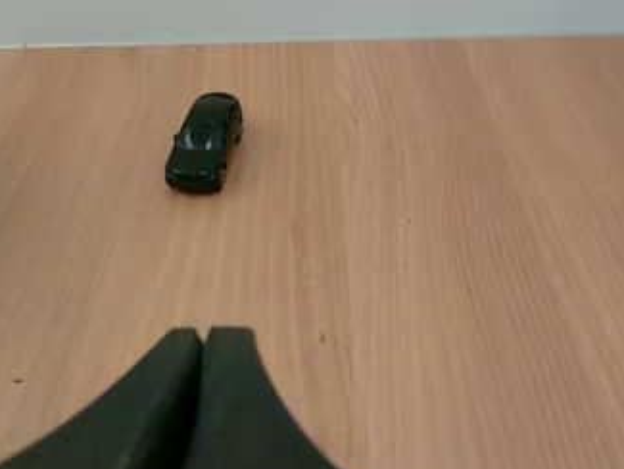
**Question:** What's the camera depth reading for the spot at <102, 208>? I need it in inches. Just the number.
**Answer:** 13.8

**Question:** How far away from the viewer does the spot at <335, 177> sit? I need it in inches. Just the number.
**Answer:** 14.3

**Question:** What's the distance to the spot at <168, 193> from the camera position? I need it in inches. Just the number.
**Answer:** 14.1

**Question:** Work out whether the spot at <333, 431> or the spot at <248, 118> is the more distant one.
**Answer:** spot at <248, 118>

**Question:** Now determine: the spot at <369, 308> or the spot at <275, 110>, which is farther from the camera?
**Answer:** spot at <275, 110>

